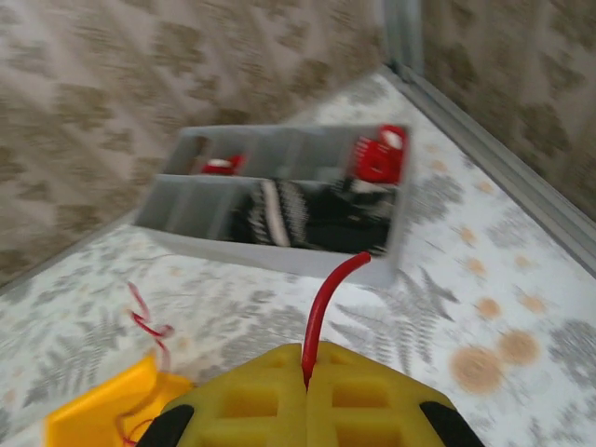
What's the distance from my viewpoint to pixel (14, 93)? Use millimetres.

around 414 mm

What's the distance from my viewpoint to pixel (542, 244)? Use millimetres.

around 348 mm

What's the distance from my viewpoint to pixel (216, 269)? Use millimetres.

around 459 mm

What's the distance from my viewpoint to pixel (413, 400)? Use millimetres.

around 64 mm

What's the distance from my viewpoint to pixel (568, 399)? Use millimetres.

around 284 mm

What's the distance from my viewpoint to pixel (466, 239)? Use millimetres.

around 374 mm

